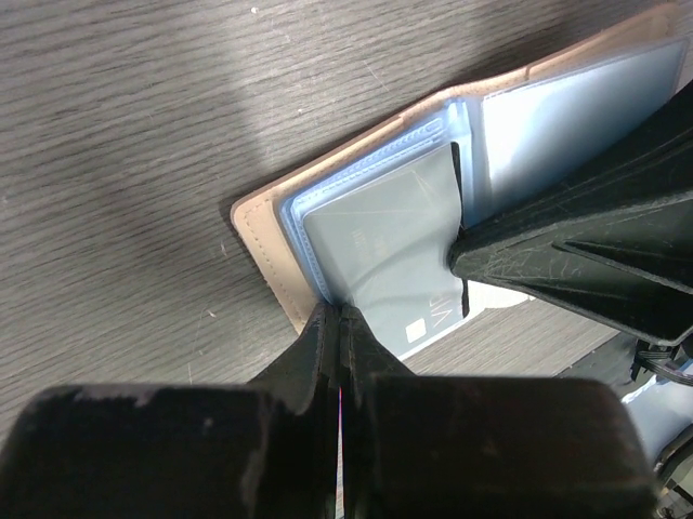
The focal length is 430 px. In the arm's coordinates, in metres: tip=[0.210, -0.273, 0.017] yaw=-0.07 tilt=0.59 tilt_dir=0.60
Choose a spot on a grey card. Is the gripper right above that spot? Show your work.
Grey card: pixel (381, 238)
Where the gripper would land: (329, 304)
Offset right in the image: about 0.015 m
Offset up in the image: about 0.027 m
Image right, in the arm's axes = (cos(yaw), sin(yaw)) = (cos(-0.07), sin(-0.07)) = (0.998, -0.070)
Image up, in the arm's axes = (-sin(yaw), cos(yaw)) = (0.070, 0.998)
Move = offset right * image right + offset up * image up = 0.015 * (0.998, -0.070) + 0.027 * (0.070, 0.998) = (0.017, 0.026) m
New position = tip + move = (0.210, -0.273) + (0.017, 0.026) = (0.227, -0.247) m
Length of the move = sqrt(0.017^2 + 0.026^2) = 0.031 m
Lined up (within 0.02 m)? 0.031 >= 0.02, so no
